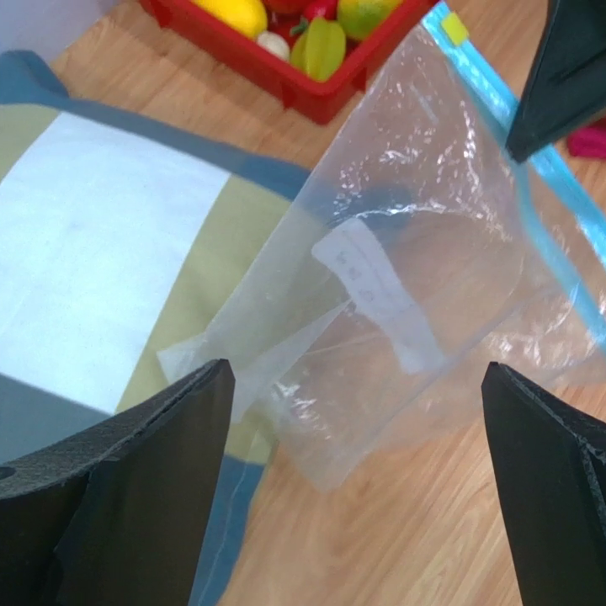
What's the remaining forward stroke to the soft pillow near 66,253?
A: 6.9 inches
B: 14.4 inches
A: 6.9 inches
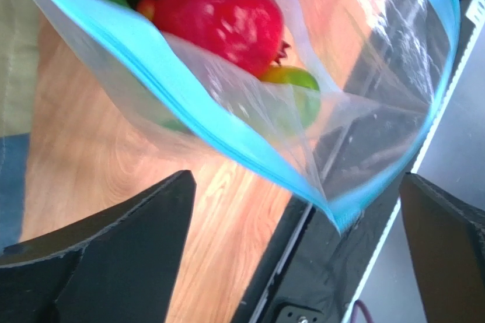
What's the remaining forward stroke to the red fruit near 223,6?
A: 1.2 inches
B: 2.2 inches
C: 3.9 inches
C: 3.9 inches
